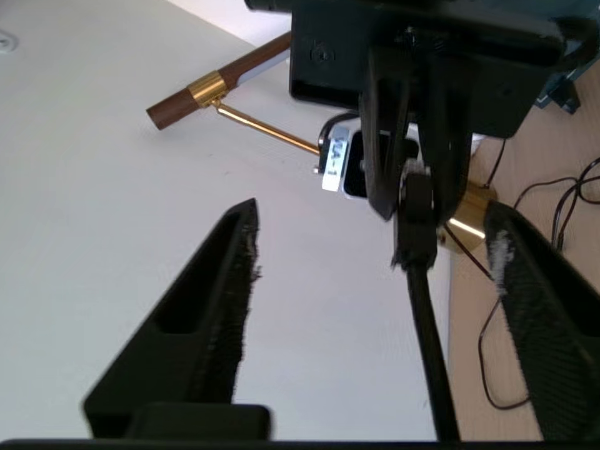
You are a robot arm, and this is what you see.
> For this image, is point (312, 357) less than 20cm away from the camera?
No.
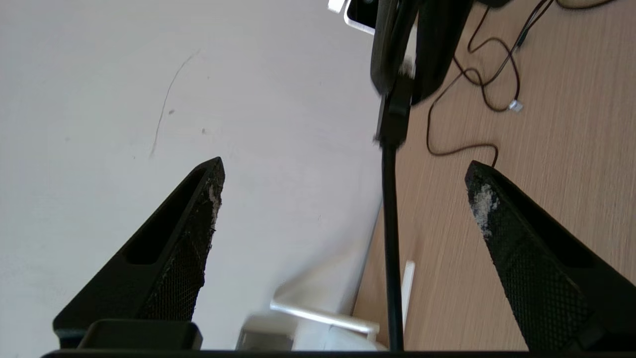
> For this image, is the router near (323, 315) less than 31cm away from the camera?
No.
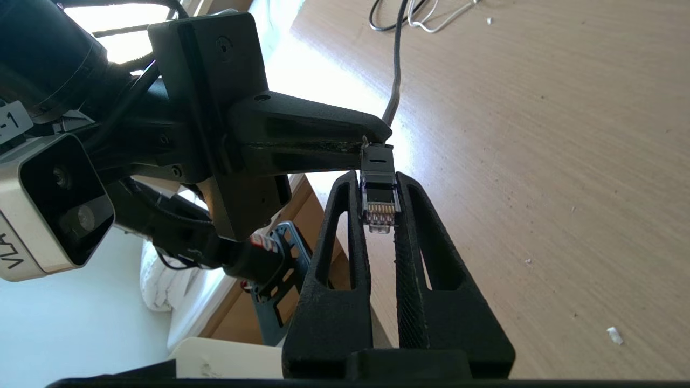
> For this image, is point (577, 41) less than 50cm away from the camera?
Yes.
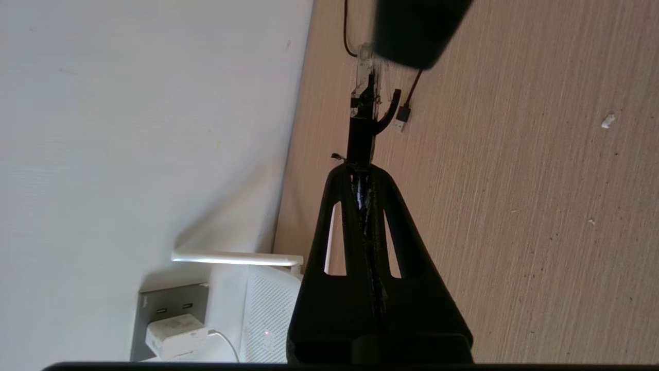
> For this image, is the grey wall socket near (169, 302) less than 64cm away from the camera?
Yes.
